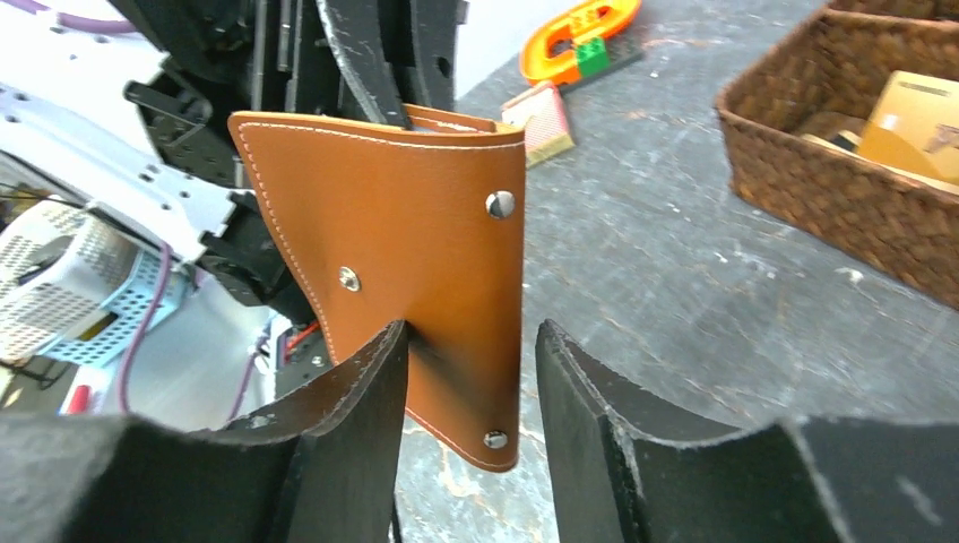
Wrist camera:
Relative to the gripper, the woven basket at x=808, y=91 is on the right.
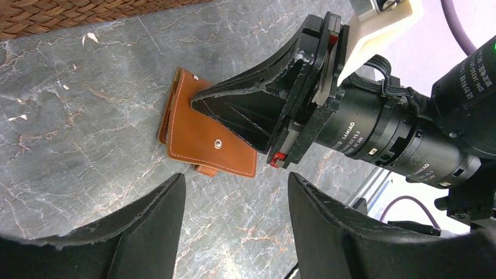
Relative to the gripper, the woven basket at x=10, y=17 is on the left.
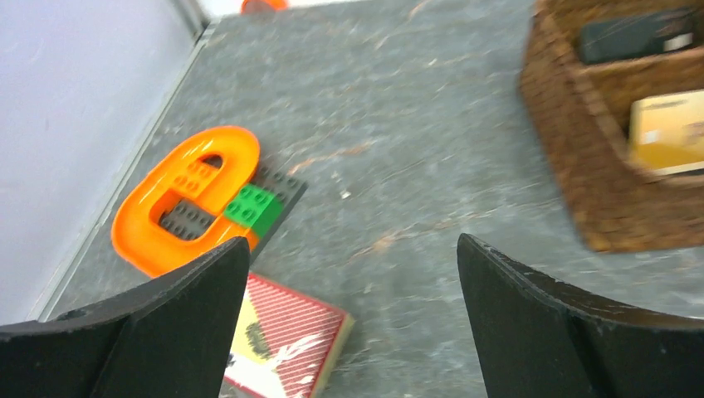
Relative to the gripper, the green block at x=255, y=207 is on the left.
